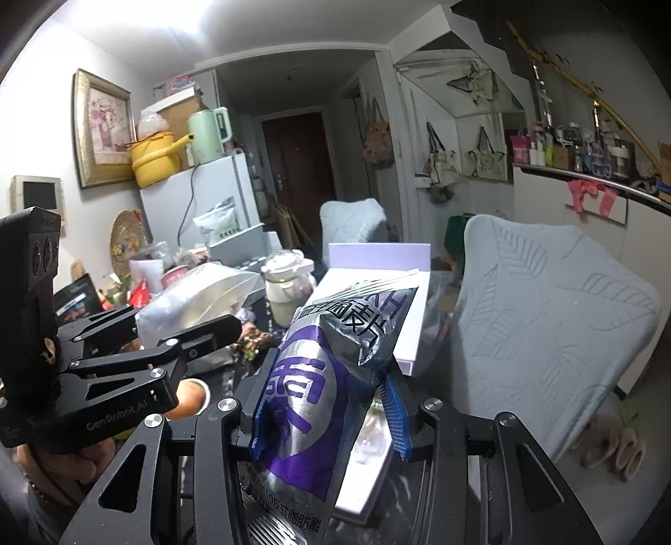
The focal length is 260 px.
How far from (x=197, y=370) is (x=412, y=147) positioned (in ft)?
6.448

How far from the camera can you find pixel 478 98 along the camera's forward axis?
1.591m

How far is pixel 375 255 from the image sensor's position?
1.752ft

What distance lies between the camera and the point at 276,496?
62mm

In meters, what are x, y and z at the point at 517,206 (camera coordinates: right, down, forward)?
(1.149, -0.494, 1.229)

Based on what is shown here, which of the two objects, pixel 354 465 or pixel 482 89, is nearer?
pixel 354 465

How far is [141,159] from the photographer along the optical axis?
765 mm

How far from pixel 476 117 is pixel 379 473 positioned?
2.576 metres

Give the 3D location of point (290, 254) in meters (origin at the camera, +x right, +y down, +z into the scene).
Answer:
(-0.085, -0.066, 0.536)

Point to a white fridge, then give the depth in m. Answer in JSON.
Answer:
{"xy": [210, 197], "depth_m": 0.963}

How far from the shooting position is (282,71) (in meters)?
1.635

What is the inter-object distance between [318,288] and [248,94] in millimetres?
2622

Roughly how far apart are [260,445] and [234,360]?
47.3 cm

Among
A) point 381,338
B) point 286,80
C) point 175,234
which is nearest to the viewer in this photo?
point 381,338

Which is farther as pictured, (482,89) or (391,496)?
(482,89)

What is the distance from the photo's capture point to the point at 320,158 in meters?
3.610

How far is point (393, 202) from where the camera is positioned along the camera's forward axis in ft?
7.051

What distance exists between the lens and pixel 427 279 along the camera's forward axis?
0.476m
